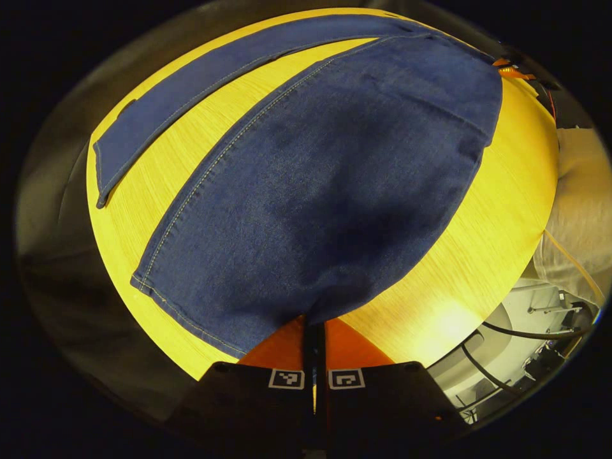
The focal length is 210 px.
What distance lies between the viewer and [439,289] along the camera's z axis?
12.3 centimetres

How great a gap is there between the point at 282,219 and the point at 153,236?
12.1 cm

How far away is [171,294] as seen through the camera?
13.5 centimetres

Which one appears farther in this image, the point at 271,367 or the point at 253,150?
the point at 253,150

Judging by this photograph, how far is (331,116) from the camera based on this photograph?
0.130m

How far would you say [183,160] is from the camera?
0.488 ft

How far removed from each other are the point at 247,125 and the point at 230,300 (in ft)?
0.492

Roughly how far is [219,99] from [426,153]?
192 mm

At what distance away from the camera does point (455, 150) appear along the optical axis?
11.9cm

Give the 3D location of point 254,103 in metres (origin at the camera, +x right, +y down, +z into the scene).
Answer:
(-0.046, -0.124, 0.142)

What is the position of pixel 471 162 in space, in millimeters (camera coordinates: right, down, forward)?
(134, -63, 117)

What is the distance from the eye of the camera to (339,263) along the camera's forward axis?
12.7 centimetres

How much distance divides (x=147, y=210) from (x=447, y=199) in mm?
256

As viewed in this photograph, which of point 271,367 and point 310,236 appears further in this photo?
point 310,236

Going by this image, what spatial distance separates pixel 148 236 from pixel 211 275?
85 millimetres

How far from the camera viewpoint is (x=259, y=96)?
142 mm

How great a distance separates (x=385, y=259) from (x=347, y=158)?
0.265 ft

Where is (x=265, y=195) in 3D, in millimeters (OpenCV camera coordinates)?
(-27, -26, 133)

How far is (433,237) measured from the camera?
0.122 meters

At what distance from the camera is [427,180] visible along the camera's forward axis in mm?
122
